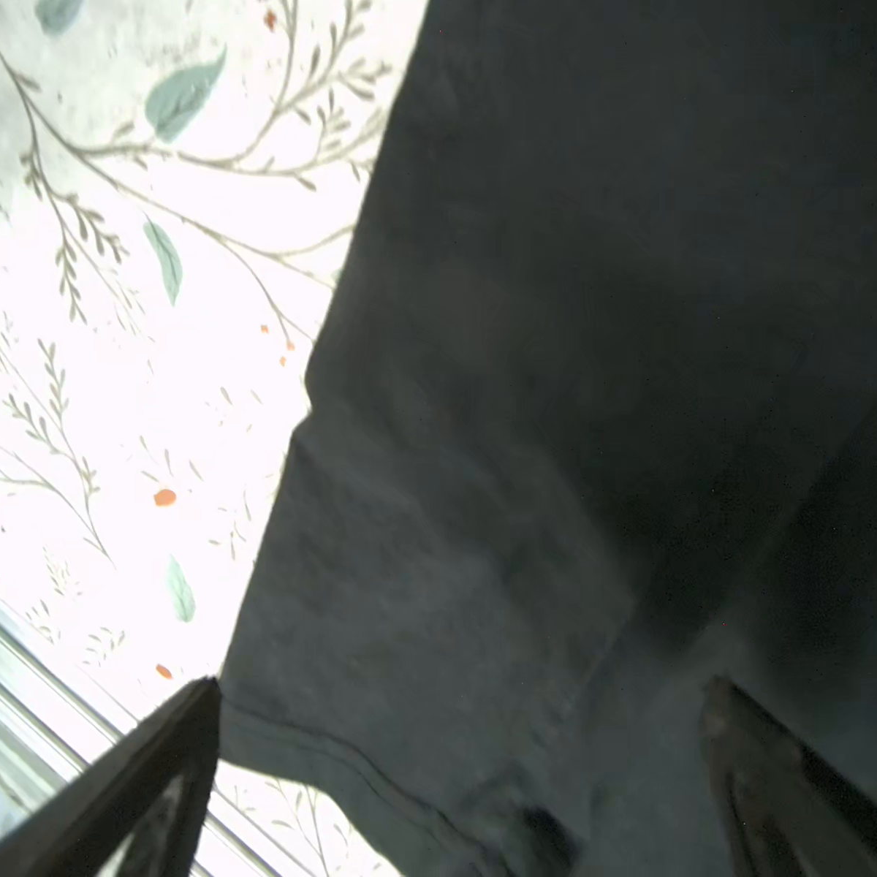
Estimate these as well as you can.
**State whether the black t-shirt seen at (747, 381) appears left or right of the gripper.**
right

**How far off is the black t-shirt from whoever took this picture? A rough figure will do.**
12 cm

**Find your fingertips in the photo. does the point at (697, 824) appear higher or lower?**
lower

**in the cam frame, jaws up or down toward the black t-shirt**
up

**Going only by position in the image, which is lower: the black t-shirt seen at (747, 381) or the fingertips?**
the fingertips

